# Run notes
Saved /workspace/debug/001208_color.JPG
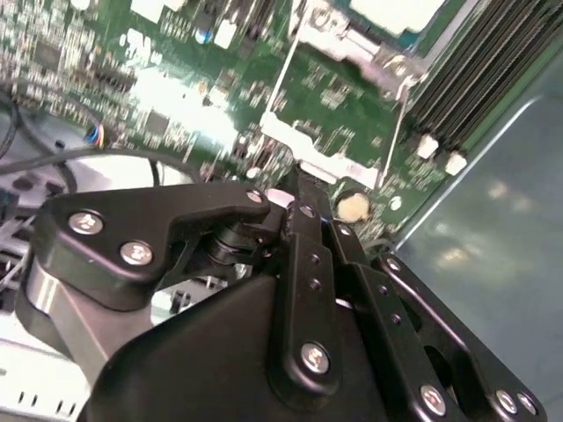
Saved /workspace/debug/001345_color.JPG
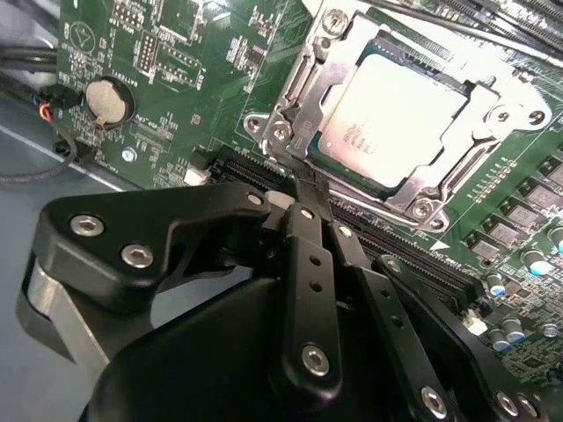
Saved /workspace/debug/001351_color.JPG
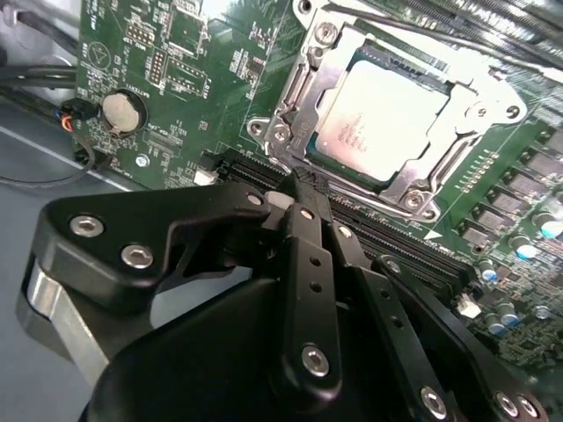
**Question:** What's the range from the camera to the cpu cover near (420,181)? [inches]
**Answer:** 6.3

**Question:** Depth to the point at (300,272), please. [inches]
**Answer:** 3.3

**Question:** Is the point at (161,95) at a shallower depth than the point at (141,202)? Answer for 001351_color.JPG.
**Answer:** No.

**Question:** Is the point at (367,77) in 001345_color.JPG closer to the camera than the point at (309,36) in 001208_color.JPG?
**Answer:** Yes.

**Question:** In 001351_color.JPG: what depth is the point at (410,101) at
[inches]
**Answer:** 5.5

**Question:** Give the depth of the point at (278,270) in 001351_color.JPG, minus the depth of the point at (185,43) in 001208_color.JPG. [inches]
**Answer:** -3.0

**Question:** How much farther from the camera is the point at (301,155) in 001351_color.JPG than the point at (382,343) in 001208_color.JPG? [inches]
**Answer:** 3.4

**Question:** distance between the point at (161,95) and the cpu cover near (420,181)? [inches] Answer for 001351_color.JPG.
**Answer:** 5.1

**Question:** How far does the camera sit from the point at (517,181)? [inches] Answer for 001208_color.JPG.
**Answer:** 6.6

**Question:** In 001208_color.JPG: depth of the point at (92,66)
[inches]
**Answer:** 6.8

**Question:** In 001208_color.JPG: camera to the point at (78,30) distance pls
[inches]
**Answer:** 6.4

